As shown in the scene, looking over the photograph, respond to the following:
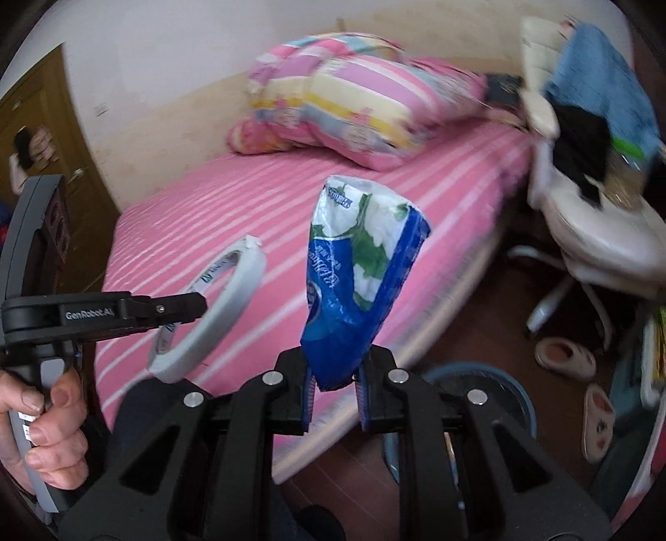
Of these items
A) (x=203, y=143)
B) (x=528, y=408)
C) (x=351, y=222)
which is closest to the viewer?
(x=351, y=222)

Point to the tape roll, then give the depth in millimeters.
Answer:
(217,308), 115 millimeters

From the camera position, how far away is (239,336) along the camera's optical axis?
0.343 meters

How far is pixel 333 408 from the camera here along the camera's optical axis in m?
0.412

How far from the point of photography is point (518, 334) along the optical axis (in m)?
0.679

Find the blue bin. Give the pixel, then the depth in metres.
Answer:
(495, 389), 0.380 metres

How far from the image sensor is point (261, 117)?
0.770m

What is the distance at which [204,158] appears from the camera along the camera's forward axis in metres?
1.625

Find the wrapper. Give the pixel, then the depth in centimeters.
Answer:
[358,279], 7.4 centimeters

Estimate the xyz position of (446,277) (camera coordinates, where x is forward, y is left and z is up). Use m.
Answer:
(0.504, -0.237, -0.020)

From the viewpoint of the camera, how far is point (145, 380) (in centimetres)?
28.6

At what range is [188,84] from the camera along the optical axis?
49.74 inches

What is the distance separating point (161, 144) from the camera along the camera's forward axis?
1.352 meters

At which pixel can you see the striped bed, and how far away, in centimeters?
(208, 217), 66.7 centimeters

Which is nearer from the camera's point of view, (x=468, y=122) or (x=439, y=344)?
(x=439, y=344)

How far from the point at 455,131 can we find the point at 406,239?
3.223ft

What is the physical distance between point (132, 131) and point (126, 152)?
0.502 ft

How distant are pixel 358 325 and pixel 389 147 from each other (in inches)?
23.92

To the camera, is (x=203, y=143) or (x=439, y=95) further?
(x=203, y=143)

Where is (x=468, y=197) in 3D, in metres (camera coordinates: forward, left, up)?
(0.523, -0.310, 0.164)

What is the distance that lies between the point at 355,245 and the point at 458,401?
0.195ft
